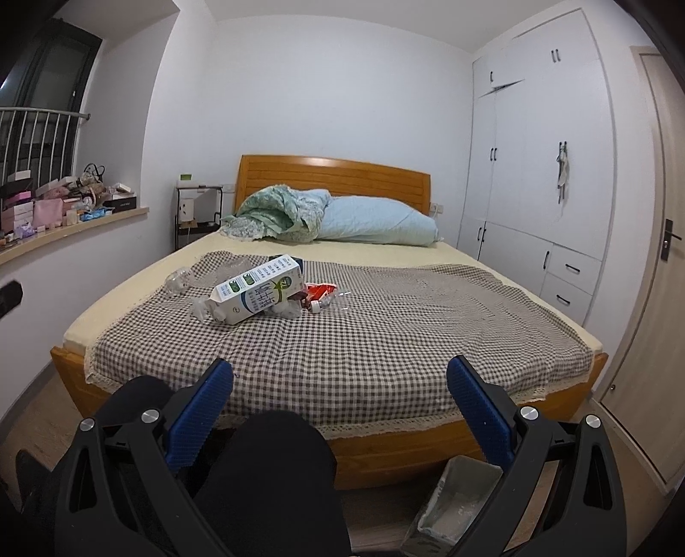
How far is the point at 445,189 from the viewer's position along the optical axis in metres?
2.288

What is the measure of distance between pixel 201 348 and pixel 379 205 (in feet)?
5.014

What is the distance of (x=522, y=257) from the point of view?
1.539 meters

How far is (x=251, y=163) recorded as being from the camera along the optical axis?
1.957 m

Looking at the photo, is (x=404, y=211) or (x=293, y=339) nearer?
(x=293, y=339)

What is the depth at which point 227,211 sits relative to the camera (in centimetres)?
208.7

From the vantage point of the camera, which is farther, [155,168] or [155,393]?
[155,168]

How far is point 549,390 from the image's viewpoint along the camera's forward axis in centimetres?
46.9

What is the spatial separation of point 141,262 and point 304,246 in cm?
119.7

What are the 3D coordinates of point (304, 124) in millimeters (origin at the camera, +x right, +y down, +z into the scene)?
(-315, -1382, 1943)

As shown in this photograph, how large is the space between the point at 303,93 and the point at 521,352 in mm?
2393

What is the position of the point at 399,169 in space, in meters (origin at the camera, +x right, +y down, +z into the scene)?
(0.513, -1.031, 2.141)

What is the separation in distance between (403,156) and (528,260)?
55.32 inches

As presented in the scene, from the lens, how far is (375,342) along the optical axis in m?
0.533

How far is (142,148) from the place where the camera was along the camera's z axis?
1.197m

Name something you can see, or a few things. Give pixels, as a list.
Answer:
- grey bin (454, 510)

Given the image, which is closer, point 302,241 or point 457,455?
point 457,455

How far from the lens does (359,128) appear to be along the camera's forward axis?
6.612 ft
